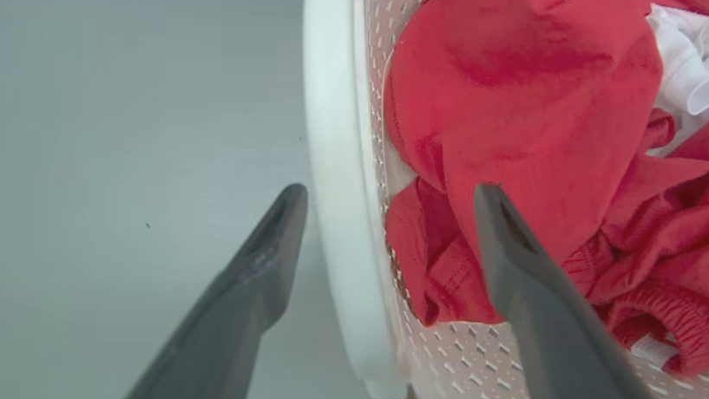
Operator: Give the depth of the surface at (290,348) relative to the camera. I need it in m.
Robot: 0.246 metres
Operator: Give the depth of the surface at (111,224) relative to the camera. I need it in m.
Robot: 0.245 metres
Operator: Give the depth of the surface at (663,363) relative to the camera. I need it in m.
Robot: 0.172 metres
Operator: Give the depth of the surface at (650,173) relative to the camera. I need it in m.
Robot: 0.168 metres
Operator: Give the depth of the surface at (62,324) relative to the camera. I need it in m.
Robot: 0.241 metres
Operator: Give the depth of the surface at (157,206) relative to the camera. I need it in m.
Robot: 0.247 metres
